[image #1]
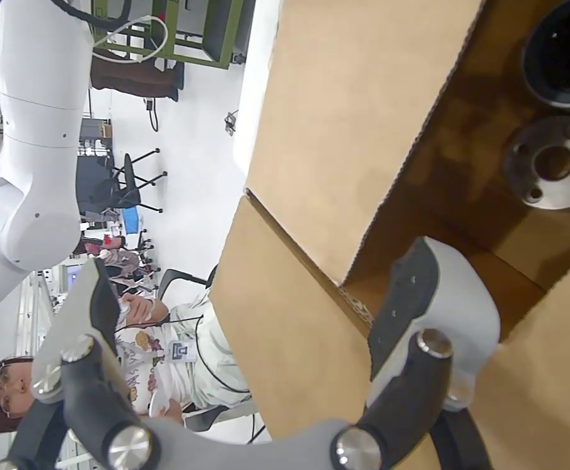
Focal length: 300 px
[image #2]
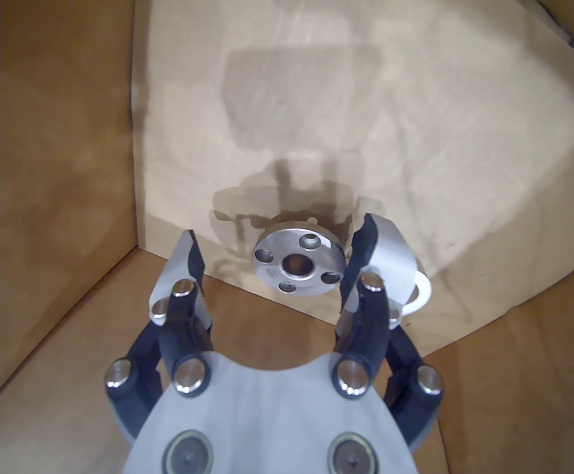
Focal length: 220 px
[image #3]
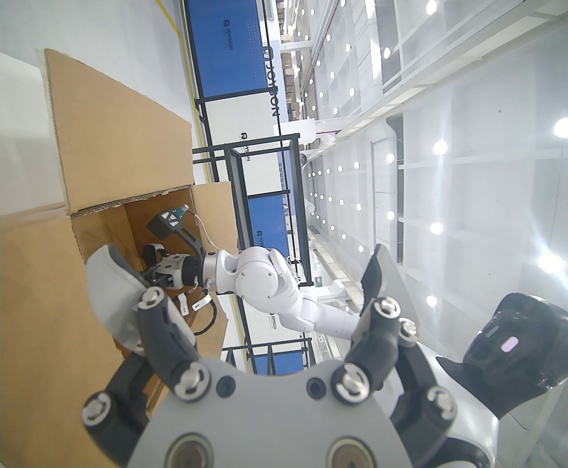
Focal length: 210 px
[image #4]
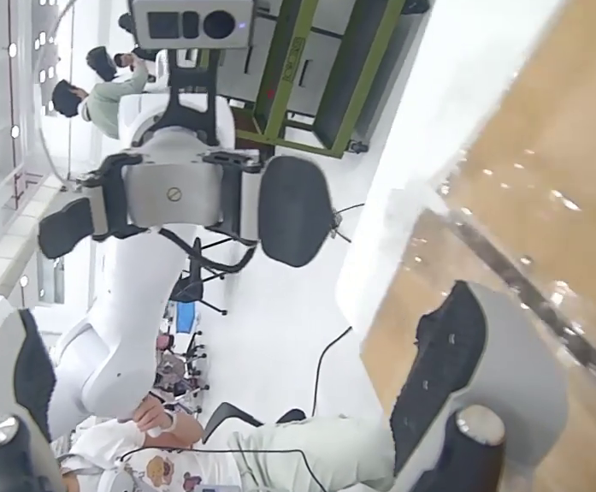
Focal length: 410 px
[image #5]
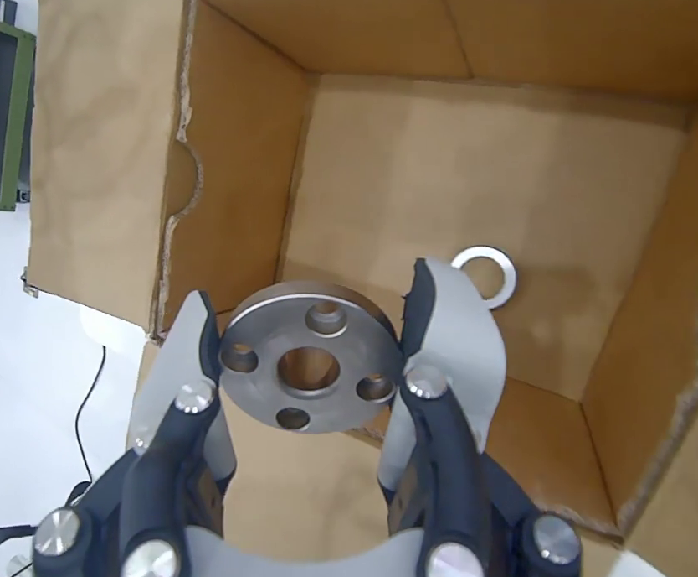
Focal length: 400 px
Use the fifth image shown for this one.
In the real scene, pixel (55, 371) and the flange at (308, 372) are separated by 193 centimetres, point to point.
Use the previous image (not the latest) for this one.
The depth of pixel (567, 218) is 15 centimetres.
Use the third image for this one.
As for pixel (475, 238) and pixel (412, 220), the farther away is pixel (412, 220).
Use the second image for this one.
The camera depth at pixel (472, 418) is 14 centimetres.
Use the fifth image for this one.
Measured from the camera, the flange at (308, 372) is 12 centimetres away.
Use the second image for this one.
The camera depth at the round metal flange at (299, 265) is 12 centimetres.
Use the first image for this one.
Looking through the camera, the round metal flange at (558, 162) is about 19 centimetres away.
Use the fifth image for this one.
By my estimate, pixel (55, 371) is 156 centimetres from the camera.
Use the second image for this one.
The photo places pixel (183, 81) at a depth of 10 centimetres.
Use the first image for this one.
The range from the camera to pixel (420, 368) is 7 centimetres.
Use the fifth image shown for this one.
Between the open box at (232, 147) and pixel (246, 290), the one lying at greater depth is pixel (246, 290).
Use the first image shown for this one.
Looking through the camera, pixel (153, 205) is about 373 centimetres away.
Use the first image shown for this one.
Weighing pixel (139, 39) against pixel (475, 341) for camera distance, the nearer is pixel (475, 341).
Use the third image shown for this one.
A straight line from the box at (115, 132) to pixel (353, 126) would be 653 centimetres long.
